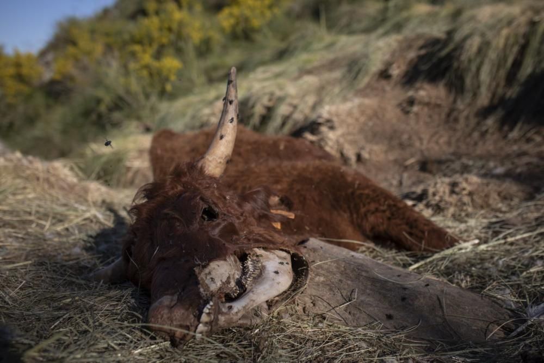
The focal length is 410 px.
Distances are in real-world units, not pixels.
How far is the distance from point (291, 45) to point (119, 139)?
4.54m

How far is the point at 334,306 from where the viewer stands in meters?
1.95

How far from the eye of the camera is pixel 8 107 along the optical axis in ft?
54.7

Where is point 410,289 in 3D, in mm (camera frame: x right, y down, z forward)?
(713, 551, 2082)

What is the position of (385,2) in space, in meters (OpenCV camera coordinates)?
(2.70, -4.24, 9.62)

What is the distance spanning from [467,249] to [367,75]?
158 inches

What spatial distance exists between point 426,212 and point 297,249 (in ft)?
6.34

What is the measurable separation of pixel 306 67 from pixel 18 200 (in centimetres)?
544

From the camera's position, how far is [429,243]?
8.73ft

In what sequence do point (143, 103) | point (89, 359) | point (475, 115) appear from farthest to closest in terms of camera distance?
1. point (143, 103)
2. point (475, 115)
3. point (89, 359)

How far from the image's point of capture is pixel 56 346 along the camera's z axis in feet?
4.83

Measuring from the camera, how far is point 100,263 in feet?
9.14

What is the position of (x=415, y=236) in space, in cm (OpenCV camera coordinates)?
(95, 37, 268)

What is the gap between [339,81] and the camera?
6520mm

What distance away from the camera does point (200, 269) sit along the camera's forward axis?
1603 mm

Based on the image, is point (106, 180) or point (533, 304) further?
point (106, 180)

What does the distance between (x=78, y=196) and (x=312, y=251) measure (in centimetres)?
333

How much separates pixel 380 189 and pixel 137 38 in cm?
1040

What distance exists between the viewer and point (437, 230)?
271 cm

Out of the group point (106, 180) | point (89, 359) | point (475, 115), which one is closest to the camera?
point (89, 359)

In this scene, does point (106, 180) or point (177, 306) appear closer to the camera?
point (177, 306)

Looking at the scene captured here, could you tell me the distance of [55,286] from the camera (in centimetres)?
222

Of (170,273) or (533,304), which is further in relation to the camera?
(533,304)
